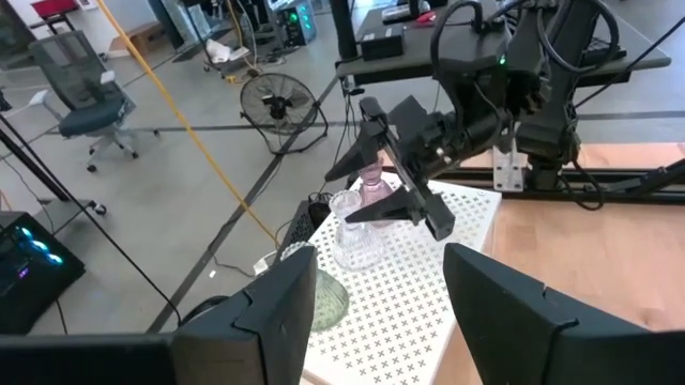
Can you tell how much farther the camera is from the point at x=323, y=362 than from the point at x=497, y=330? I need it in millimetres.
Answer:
273 mm
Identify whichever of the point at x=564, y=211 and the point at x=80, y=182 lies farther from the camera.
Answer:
The point at x=80, y=182
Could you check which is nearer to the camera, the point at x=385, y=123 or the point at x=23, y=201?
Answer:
The point at x=385, y=123
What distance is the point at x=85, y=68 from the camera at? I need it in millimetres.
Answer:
2990 mm
